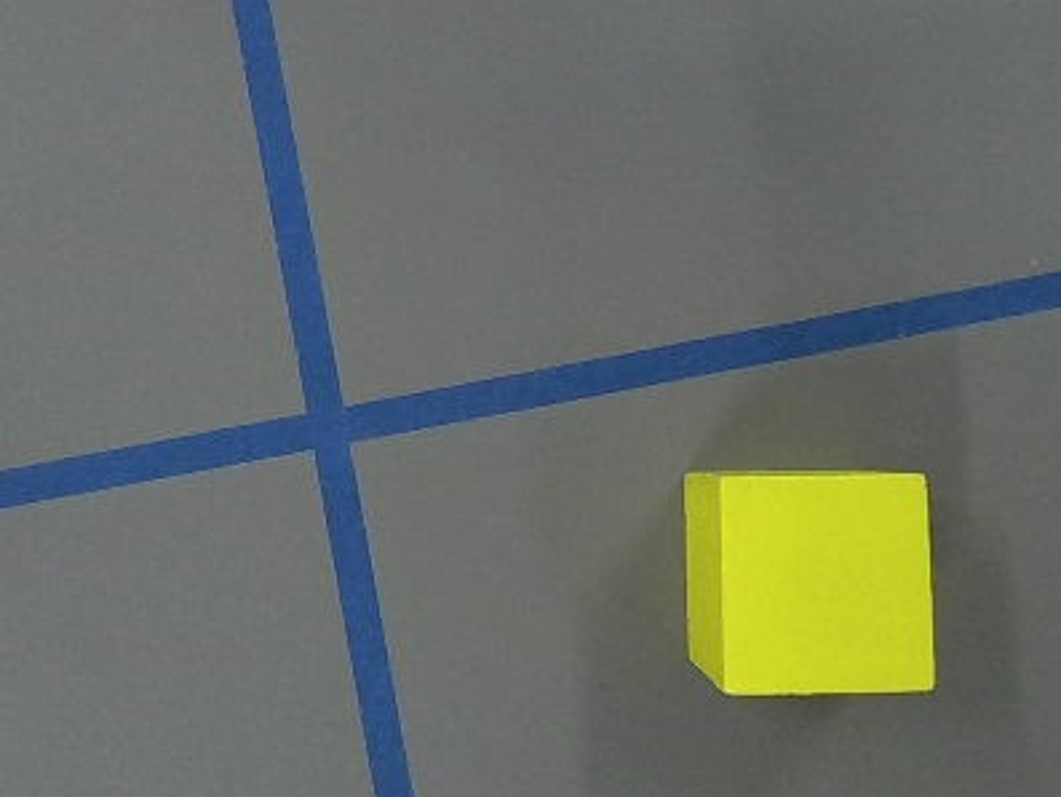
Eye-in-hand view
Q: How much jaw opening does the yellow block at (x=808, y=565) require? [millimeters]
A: 60 mm
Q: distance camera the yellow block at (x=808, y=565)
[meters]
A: 0.289 m
